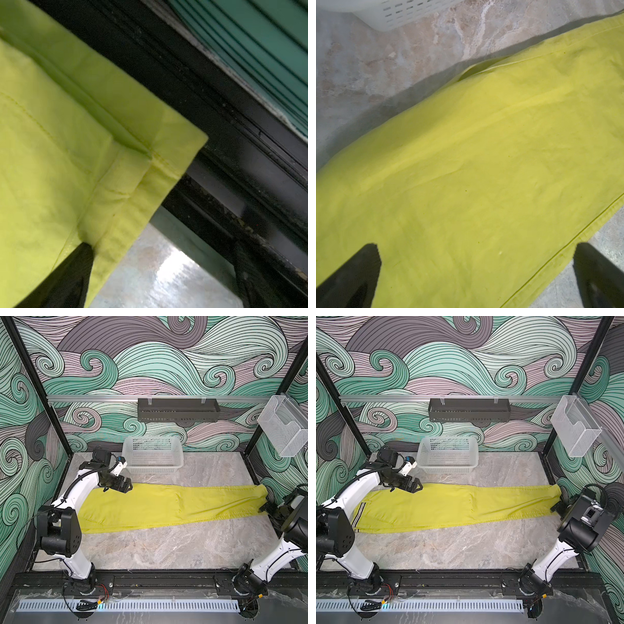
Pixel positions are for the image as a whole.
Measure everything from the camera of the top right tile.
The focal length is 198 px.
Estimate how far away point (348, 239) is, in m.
0.207
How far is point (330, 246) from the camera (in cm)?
20.5
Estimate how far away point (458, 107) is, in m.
0.228
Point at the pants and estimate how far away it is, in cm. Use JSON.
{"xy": [503, 157], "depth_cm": 24.5}
